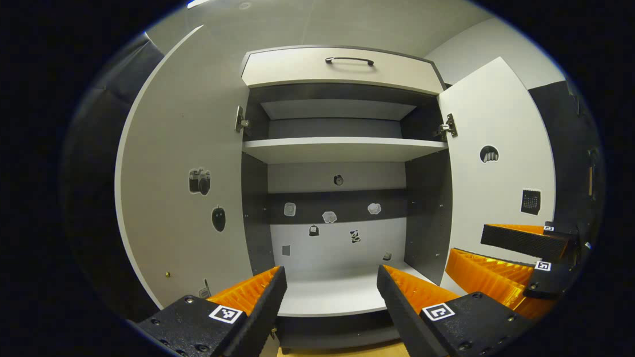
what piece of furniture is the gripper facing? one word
Cabinet

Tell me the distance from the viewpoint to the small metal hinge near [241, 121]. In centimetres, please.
~34.0 centimeters.

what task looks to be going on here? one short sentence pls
The gripper seems to be opening or closing a cabinet's doors.

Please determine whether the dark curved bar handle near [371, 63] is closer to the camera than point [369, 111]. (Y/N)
Y.

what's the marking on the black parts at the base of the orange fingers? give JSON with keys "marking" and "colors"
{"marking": "square fiducial-style tag", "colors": ["black", "white"]}

